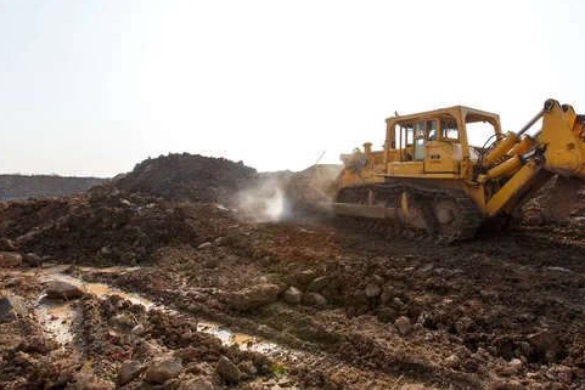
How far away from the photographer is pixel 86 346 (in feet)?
13.5

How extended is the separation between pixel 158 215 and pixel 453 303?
7.71 meters

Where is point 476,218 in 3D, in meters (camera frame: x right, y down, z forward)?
(3.49, 0.44, 7.14)

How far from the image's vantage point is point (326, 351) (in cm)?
375

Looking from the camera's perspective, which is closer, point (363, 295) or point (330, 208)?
point (363, 295)

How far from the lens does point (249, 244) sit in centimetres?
796

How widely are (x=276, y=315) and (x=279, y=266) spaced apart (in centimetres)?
179

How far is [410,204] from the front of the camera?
8.12 m

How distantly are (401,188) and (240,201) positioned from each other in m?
7.74

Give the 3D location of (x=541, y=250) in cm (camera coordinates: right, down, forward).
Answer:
(429, 96, 644)

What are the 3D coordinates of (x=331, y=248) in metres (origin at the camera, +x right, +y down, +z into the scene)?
(0.76, 1.03, 7.46)

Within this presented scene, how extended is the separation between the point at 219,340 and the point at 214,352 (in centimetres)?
21

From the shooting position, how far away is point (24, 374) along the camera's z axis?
11.1 feet

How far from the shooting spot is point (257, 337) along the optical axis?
4.24 m

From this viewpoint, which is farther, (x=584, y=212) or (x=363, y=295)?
(x=584, y=212)

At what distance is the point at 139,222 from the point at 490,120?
8.72 m

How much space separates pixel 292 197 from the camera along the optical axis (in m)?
12.3

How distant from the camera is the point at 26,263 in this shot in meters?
8.29

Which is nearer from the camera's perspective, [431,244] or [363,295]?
[363,295]

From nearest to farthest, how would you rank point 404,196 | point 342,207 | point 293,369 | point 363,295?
point 293,369
point 363,295
point 404,196
point 342,207

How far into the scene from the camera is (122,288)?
6554 millimetres

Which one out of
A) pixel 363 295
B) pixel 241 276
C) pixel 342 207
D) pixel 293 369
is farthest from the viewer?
pixel 342 207

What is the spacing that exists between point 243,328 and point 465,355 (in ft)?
7.65
